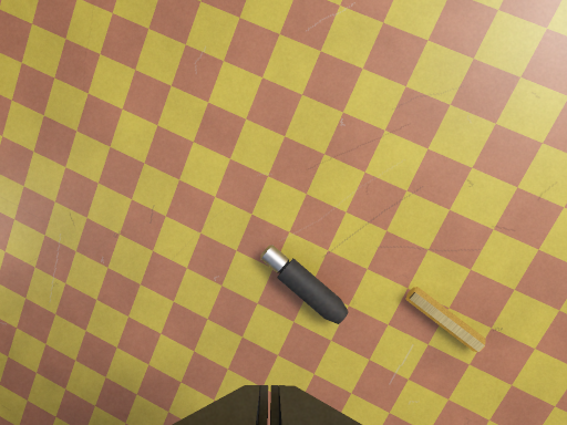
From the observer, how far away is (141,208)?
0.231m

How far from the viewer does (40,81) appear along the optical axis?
232mm

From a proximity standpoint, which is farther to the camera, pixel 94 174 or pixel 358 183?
pixel 94 174

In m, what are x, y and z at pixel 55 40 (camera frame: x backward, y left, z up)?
(-0.226, 0.126, 0.096)

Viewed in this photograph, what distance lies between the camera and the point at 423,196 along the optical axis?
201mm

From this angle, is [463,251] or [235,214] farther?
[235,214]

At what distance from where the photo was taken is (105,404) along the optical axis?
0.256 metres

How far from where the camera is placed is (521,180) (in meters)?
0.191

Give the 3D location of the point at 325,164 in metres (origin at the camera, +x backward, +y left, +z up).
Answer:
(-0.208, -0.021, 0.025)

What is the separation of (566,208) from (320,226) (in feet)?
0.376

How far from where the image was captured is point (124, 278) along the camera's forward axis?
0.240 m

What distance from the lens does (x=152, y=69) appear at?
0.218m

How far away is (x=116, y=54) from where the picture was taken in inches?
8.68

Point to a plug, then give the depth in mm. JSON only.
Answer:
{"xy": [306, 286], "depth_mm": 205}

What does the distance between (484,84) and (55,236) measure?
24.7 centimetres

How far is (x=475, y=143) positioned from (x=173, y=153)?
0.154 m

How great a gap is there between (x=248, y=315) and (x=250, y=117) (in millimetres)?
108

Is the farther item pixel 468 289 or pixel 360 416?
pixel 360 416
